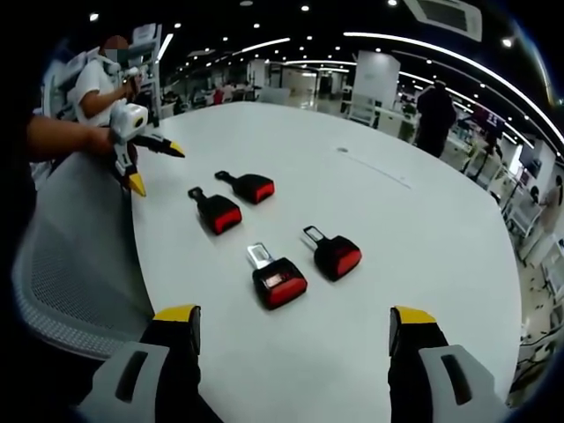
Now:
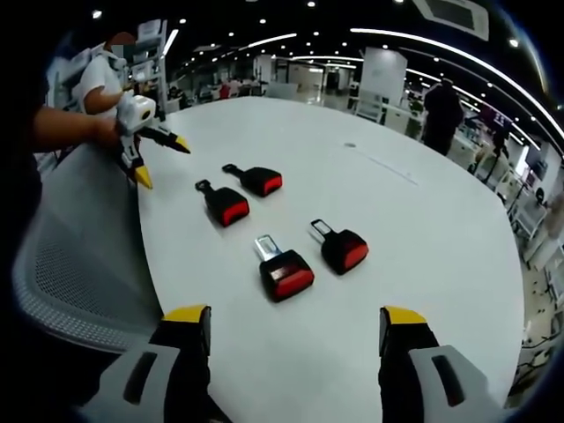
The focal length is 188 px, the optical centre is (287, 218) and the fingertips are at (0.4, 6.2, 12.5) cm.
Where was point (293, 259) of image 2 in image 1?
[285, 267]
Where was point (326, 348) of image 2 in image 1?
[322, 353]
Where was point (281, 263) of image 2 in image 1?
[275, 270]
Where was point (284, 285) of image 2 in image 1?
[277, 293]
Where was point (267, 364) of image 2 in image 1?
[263, 370]
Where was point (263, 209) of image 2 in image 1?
[256, 216]
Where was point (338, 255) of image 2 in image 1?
[331, 261]
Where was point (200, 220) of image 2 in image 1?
[193, 228]
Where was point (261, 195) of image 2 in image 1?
[253, 202]
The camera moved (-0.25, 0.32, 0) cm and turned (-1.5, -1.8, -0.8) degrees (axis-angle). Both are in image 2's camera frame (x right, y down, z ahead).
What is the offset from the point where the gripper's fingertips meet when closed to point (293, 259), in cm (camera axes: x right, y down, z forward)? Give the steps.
In image 1: (285, 267)
Lens distortion: small
Corrected for the turn = (285, 267) rotated by (1.5, 1.8, 0.8) degrees = (290, 262)
Disparity in x = 290 − 293 = -3 px, too small to triangulate
Depth ≈ 20.9 cm
Right of the camera = (x − centre x) × depth ÷ focal length = (293 − 287) × 20.9 ÷ 188 = 0.7 cm
Down from the camera = (y − centre y) × depth ÷ focal length = (259 − 218) × 20.9 ÷ 188 = 4.6 cm
From the fingertips = (right, down, depth) − fingertips = (0.7, 4.6, 20.9) − (0.4, 6.2, 12.5) = (0.3, -1.6, 8.4) cm
Between the fingers? no
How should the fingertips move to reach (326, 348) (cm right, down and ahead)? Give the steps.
In image 1: (322, 353)
Lens distortion: too large to triangulate
Depth ≈ 16.0 cm
Right of the camera ≈ 4.1 cm
Down from the camera ≈ 13.6 cm
From the fingertips = (right, down, depth) − fingertips = (4.1, 13.6, 16.0) − (0.4, 6.2, 12.5) = (3.7, 7.4, 3.5) cm
Between the fingers? no
